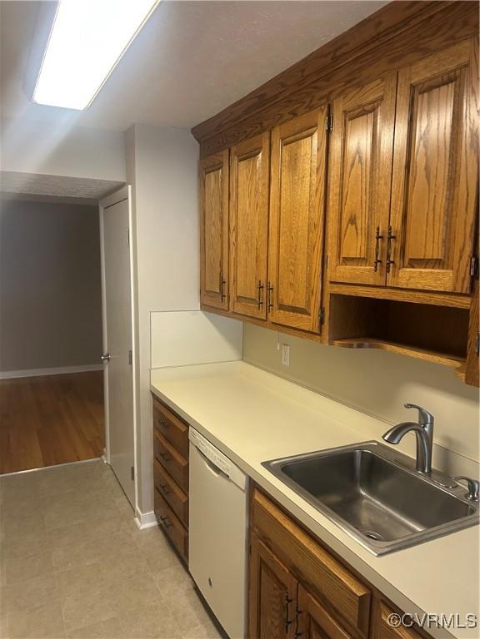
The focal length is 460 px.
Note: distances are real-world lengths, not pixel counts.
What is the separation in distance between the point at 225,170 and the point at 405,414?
4.82 feet

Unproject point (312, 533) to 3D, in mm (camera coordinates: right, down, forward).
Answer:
(212, 630, 1348)

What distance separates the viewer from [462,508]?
1392 millimetres

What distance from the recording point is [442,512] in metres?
1.47

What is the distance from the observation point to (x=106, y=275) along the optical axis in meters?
3.28

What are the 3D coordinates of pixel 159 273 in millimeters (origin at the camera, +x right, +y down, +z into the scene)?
(-465, -268, 2654)

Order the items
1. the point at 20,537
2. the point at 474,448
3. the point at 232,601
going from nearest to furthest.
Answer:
1. the point at 474,448
2. the point at 232,601
3. the point at 20,537

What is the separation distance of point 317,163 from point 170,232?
1.18 metres

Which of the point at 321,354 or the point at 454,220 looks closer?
the point at 454,220

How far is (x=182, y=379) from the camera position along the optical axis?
277cm

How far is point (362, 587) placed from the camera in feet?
3.78

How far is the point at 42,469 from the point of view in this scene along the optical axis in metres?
3.53

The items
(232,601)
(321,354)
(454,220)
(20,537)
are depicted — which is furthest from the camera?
(20,537)

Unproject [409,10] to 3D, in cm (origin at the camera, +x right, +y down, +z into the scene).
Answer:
(47, -86, 127)

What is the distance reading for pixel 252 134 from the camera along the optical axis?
2127 mm

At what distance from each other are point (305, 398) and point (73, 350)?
5141mm

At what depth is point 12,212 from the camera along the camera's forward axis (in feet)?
20.0

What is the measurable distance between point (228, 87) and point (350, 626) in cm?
200

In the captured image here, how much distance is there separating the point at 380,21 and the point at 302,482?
1533 millimetres

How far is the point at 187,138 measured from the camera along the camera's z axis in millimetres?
2619

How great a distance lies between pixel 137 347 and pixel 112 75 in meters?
1.43

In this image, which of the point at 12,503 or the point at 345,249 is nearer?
the point at 345,249

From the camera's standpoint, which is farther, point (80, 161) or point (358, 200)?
point (80, 161)
